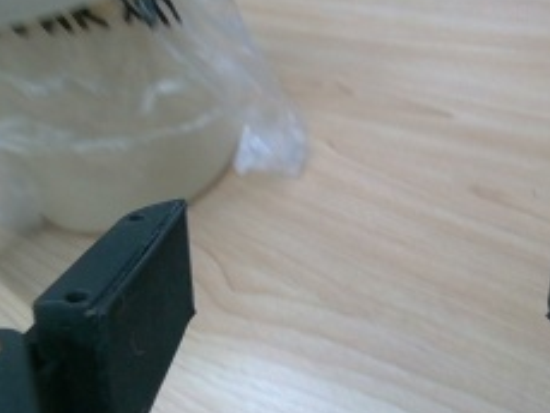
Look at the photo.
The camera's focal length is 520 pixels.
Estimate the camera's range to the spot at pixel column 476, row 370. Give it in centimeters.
18.9 centimeters

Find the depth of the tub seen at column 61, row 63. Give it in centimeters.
22.1 centimeters

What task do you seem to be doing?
I may be about to handle the pale container near my gripper, but the photo doesn't make the task certain.

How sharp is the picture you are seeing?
Blurry and low resolution

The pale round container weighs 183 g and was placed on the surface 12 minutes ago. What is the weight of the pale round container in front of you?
183 g

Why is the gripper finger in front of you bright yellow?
The gripper finger isn't yellow; it is black.

